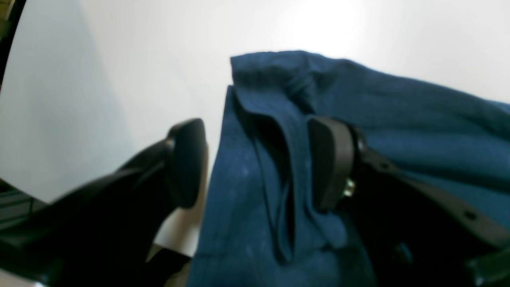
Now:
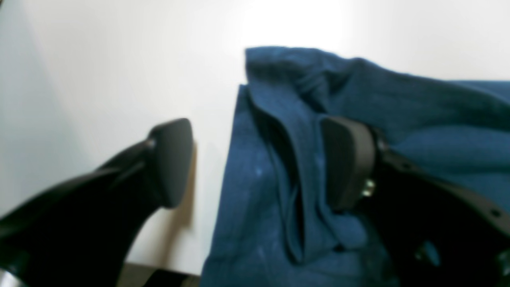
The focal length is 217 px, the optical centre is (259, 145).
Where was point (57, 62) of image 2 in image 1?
[114, 44]
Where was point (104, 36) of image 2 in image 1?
[163, 24]
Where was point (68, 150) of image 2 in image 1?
[113, 131]
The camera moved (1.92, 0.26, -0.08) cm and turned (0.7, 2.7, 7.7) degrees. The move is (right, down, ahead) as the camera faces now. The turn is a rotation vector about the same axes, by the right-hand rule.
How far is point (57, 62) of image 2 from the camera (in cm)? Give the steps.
In image 1: (114, 44)
Lens distortion: small
With the camera's turn undone = (114, 44) rotated by (-0.7, -2.7, -7.7) degrees = (87, 65)
Parallax in x = 87 - 57 = 30 px
Pixels from centre = 87 - 259 = -172 px
Depth = (focal length * move right - pixels from centre * move ahead) / parallax = (217 * 1.92 - (-172) * (-0.08)) / 30 = (416.64 - 13.76) / 30 = 402.88 / 30 = 13.4 cm
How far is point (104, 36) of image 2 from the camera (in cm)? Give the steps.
In image 1: (163, 24)
Lens distortion: small
With the camera's turn undone = (163, 24) rotated by (-0.7, -2.7, -7.7) degrees = (136, 39)
Parallax in x = 136 - 104 = 32 px
Pixels from centre = 136 - 259 = -123 px
Depth = (focal length * move right - pixels from centre * move ahead) / parallax = (217 * 1.92 - (-123) * (-0.08)) / 32 = (416.64 - 9.84) / 32 = 406.8 / 32 = 12.7 cm
